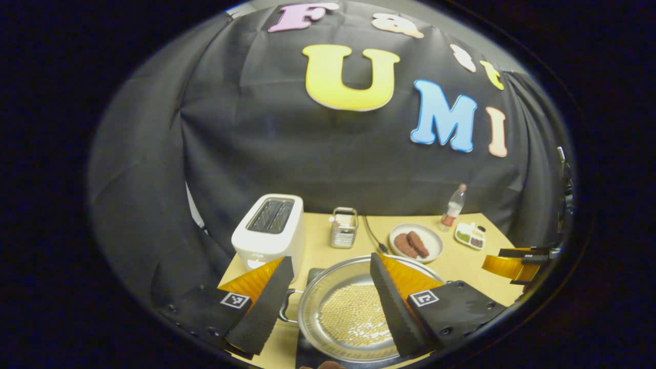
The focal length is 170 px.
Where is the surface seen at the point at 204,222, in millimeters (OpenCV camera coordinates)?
(-659, 227, 680)

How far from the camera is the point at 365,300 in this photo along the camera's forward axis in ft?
0.827

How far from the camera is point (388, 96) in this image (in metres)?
0.442

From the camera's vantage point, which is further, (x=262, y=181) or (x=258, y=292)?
(x=262, y=181)

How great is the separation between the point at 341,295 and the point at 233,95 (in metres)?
0.762

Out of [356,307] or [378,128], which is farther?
[378,128]

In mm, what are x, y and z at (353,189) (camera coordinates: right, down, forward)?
(101, 19, 619)

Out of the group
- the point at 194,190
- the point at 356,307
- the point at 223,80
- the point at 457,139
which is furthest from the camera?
the point at 194,190

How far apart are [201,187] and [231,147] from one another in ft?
0.875

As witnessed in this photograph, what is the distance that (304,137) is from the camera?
1.734ft

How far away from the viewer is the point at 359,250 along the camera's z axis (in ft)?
1.512

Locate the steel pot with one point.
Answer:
(353, 312)

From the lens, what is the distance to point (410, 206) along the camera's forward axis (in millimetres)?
645

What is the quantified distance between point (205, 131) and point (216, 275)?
0.647 metres

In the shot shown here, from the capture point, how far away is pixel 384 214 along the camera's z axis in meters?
0.667

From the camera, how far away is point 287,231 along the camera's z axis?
0.308 metres

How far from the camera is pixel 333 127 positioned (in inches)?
20.08

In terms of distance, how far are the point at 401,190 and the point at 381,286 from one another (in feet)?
1.902
